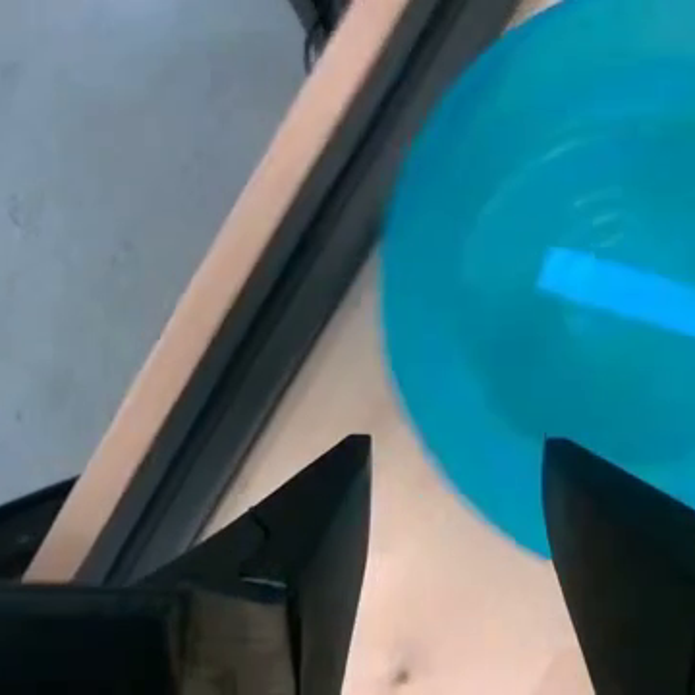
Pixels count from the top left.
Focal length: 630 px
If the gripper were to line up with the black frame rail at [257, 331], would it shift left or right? left
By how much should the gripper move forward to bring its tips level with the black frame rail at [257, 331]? 5 cm
